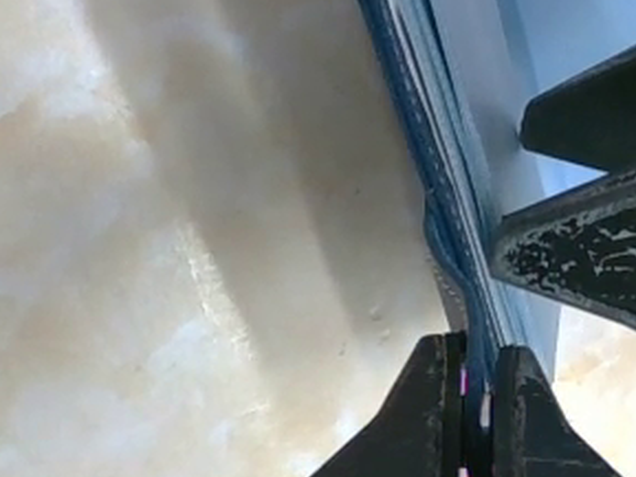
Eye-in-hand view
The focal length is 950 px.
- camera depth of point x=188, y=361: 20.4 cm
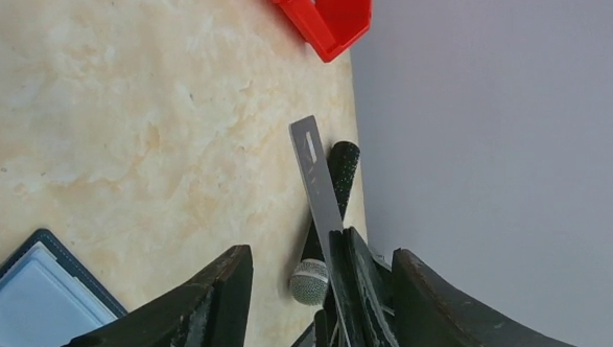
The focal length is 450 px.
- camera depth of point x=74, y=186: 29.1 cm
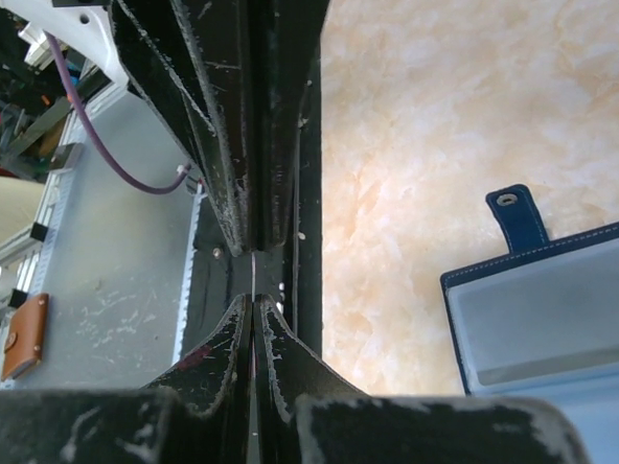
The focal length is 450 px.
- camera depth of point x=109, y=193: 64.0 cm
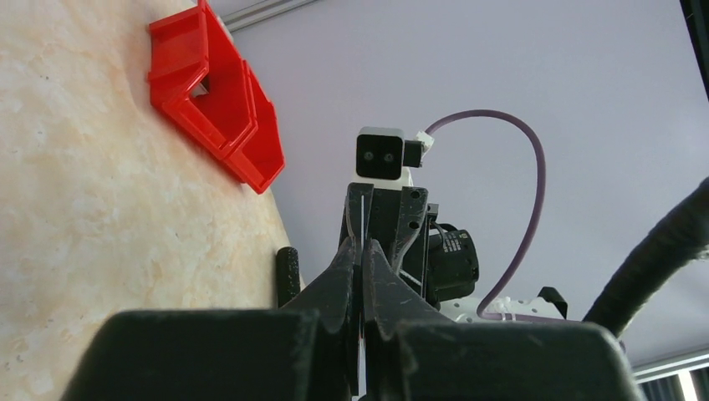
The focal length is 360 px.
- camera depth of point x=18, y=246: 22.9 cm
